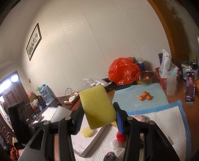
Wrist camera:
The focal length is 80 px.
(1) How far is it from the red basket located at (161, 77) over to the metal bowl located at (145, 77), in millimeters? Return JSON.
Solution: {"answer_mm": 222}
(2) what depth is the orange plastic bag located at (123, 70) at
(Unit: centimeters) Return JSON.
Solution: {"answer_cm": 59.7}
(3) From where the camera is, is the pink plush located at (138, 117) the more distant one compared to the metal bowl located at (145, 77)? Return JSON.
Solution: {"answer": false}
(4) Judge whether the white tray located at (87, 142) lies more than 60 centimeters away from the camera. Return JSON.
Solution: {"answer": false}
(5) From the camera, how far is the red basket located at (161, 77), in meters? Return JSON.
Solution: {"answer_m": 0.386}
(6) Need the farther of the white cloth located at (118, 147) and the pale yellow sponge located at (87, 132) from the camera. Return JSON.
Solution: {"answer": "pale yellow sponge"}
